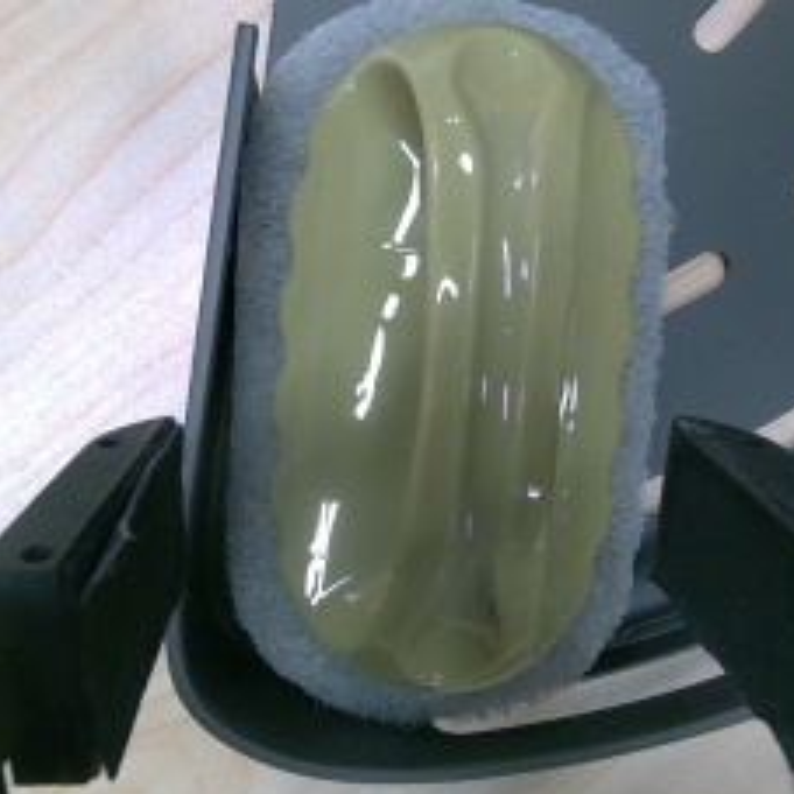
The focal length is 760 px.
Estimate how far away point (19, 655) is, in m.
0.068
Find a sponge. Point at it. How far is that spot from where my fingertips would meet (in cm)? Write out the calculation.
Where the fingertips would meet: pixel (411, 470), depth ≈ 11.4 cm
Sponge: pixel (376, 687), depth ≈ 14.3 cm
Forward = object depth − fingertip depth = 14.3 − 11.4 = 2.9 cm
Right of the fingertips ≈ -0.4 cm
Down from the fingertips ≈ 4.3 cm
Distance = √(forward² + right² + down²) = √(2.9² + (-0.4)² + 4.3²) = 5.2 cm
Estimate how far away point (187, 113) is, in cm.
15.8
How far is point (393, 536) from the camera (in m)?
0.125
